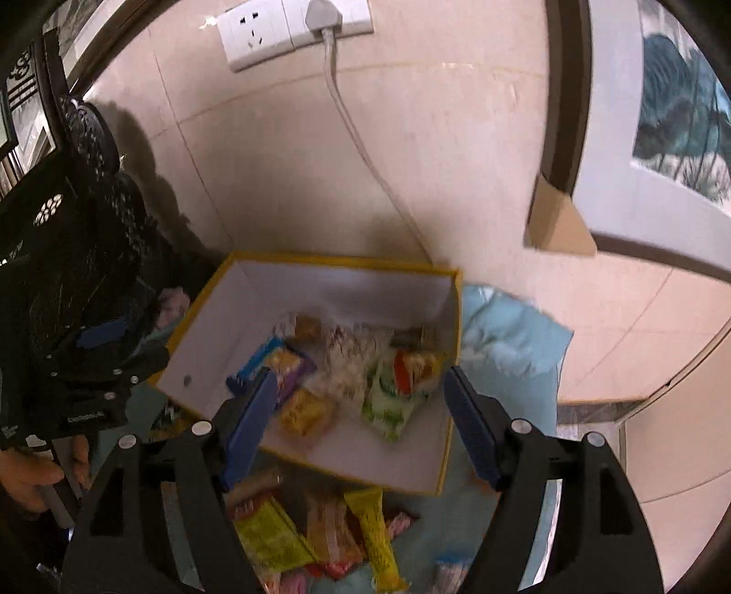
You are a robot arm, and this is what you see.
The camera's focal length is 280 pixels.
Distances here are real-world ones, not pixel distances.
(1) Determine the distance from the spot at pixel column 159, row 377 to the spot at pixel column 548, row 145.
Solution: 50.8 cm.
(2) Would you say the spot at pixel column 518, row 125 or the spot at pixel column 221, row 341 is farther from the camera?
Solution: The spot at pixel column 221, row 341.
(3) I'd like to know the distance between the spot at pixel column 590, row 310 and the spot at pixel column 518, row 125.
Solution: 35.9 cm.
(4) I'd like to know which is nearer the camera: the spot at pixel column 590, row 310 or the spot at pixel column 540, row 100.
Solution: The spot at pixel column 540, row 100.
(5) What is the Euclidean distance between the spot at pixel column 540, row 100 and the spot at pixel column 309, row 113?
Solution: 25.2 cm.
